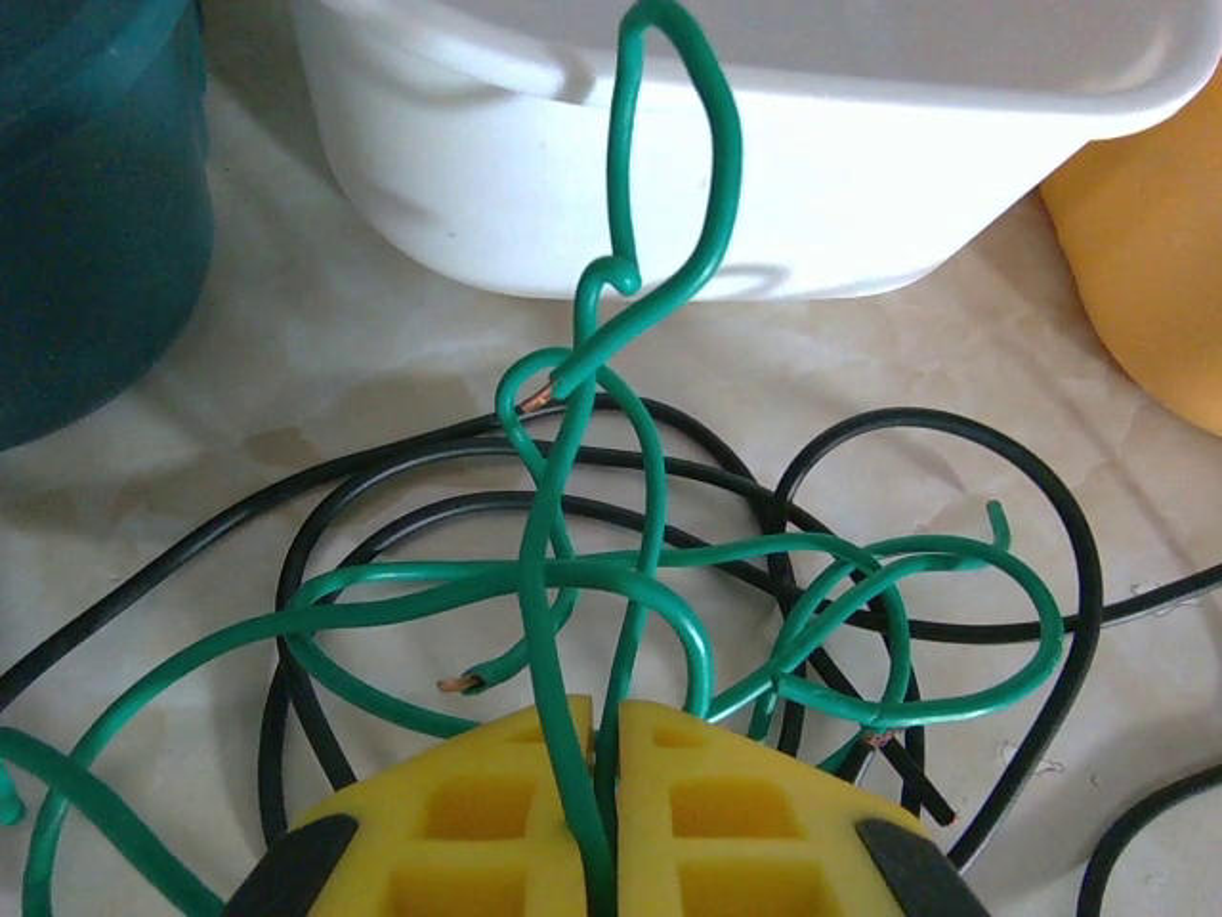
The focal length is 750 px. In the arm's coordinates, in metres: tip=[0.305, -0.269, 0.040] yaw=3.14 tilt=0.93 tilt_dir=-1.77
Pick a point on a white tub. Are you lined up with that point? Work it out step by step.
White tub: at (902, 119)
Where the gripper would land, going straight down: (559, 756)
Gap right in the image ≈ 0.030 m
Gap up in the image ≈ 0.073 m
Image right, in the arm's axes = (cos(yaw), sin(yaw)) = (cos(3.14), sin(3.14)) = (-1.000, 0.002)
Image up, in the arm's axes = (-sin(yaw), cos(yaw)) = (-0.002, -1.000)
Move = gap right * image right + gap up * image up = 0.030 * (-1.000, 0.002) + 0.073 * (-0.002, -1.000) = (-0.030, -0.073) m
New position = tip + move = (0.305, -0.269) + (-0.030, -0.073) = (0.275, -0.342) m
Distance to move = sqrt((-0.030)^2 + (-0.073)^2) = 0.079 m
Lined up (within 0.02 m)? 0.079 >= 0.02, so no
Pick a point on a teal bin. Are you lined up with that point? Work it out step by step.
Teal bin: at (104, 190)
Where the gripper would land, going straight down: (559, 756)
Gap right in the image ≈ -0.065 m
Gap up in the image ≈ 0.055 m
Image right, in the arm's axes = (cos(yaw), sin(yaw)) = (cos(3.14), sin(3.14)) = (-1.000, 0.002)
Image up, in the arm's axes = (-sin(yaw), cos(yaw)) = (-0.002, -1.000)
Move = gap right * image right + gap up * image up = -0.065 * (-1.000, 0.002) + 0.055 * (-0.002, -1.000) = (0.065, -0.055) m
New position = tip + move = (0.305, -0.269) + (0.065, -0.055) = (0.370, -0.324) m
Distance to move = sqrt(0.065^2 + (-0.055)^2) = 0.085 m
Lined up (within 0.02 m)? 0.085 >= 0.02, so no
